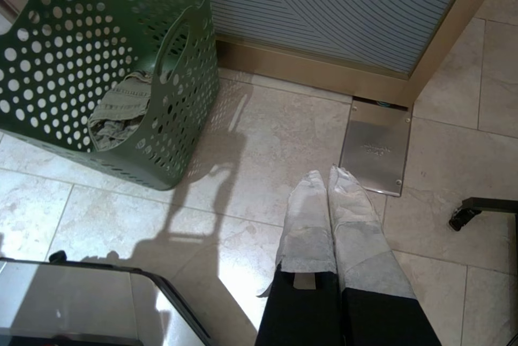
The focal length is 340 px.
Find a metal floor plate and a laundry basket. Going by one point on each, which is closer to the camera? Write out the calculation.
Metal floor plate: pixel (377, 132), depth: about 84.5 cm
Laundry basket: pixel (44, 68), depth: about 62.6 cm
Depths: 62.6 < 84.5
Answer: laundry basket
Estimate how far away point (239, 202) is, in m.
0.794
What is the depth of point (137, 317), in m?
0.484
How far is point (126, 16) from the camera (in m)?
0.738
